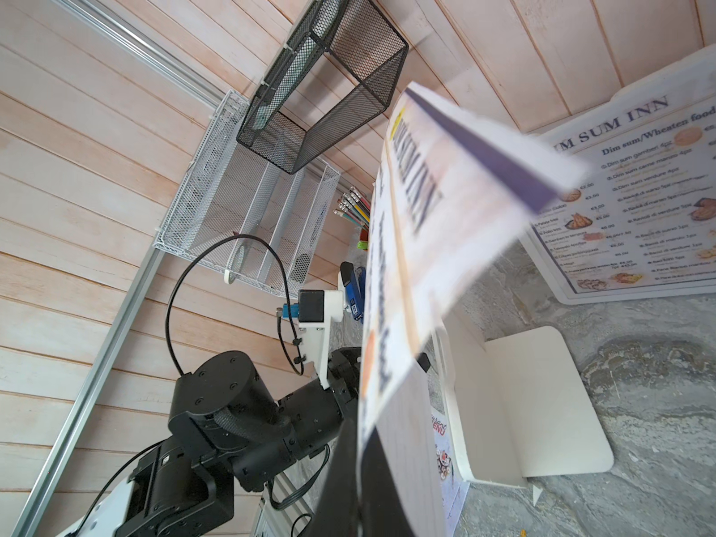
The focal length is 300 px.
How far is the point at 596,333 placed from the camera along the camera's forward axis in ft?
1.149

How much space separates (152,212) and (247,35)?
0.393 m

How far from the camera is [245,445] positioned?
10.41 inches

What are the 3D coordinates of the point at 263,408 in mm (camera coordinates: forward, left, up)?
(259, 81, -111)

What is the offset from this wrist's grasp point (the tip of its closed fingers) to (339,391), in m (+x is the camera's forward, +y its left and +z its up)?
(0.182, 0.018, -0.056)

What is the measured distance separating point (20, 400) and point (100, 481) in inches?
8.06

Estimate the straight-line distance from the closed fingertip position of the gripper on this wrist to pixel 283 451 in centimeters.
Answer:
22.1

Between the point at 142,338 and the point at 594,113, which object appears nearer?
the point at 594,113

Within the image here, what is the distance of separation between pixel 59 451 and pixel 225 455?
52.9 cm

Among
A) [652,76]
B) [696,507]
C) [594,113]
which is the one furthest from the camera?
[696,507]

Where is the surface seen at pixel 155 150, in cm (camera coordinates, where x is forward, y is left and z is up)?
(66.4, 44.7, 24.5)

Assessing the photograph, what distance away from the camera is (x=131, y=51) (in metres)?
0.632

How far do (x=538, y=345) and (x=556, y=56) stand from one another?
15.14 inches

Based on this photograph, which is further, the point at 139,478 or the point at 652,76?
the point at 139,478

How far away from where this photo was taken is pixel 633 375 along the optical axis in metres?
0.314

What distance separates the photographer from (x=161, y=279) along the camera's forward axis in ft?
2.164

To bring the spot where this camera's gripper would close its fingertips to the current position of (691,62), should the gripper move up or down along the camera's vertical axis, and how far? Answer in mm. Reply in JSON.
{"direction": "up", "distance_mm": 172}

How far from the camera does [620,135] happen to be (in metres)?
0.236

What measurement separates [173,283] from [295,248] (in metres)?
0.275

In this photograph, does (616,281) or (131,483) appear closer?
(131,483)

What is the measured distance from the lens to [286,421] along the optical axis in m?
0.274

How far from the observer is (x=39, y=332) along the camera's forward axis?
55.6 centimetres

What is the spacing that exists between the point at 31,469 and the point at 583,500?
858 millimetres

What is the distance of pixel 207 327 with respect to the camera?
2.351 feet

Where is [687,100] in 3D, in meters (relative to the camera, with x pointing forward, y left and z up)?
(0.204, -0.227, 0.108)

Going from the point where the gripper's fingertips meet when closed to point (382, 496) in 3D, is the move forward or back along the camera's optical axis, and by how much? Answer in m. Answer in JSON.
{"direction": "back", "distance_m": 0.031}

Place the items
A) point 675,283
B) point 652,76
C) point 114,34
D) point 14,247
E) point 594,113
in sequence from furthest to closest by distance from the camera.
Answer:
point 114,34 → point 14,247 → point 675,283 → point 594,113 → point 652,76
